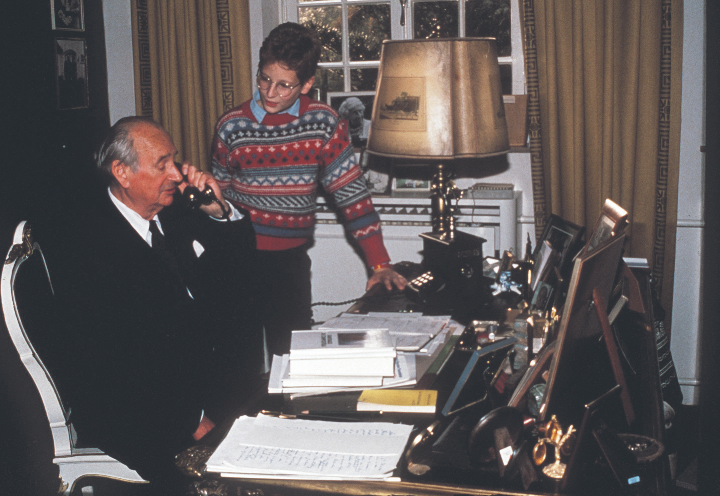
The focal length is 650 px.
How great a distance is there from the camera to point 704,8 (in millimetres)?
2764

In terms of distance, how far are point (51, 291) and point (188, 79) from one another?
2.02 meters

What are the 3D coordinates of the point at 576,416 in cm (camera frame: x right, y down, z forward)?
(39, 30, 117)

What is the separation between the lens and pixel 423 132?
1.96 metres

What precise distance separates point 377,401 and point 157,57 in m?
2.64

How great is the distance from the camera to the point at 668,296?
2934mm

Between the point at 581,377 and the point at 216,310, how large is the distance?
1.27 metres

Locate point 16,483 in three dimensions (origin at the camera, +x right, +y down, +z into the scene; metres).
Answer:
(-1.35, 0.93, 2.56)

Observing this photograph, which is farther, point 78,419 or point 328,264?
point 328,264

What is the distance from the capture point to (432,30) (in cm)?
339

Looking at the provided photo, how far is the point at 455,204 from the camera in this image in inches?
108

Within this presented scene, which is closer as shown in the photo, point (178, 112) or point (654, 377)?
point (654, 377)

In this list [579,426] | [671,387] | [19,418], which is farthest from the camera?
[19,418]

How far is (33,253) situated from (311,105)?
1.24 meters

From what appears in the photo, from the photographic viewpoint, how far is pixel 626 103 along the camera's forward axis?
9.28 feet

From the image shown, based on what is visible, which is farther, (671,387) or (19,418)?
(19,418)

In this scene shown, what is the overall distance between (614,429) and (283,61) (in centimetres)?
167

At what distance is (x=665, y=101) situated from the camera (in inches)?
110

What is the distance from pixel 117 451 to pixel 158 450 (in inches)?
4.1

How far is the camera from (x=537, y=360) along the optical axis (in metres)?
1.23

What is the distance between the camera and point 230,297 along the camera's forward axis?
7.14 ft

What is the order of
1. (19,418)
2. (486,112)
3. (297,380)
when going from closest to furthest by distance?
1. (297,380)
2. (486,112)
3. (19,418)

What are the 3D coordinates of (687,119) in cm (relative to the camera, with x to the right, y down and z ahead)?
(146, -57, 289)
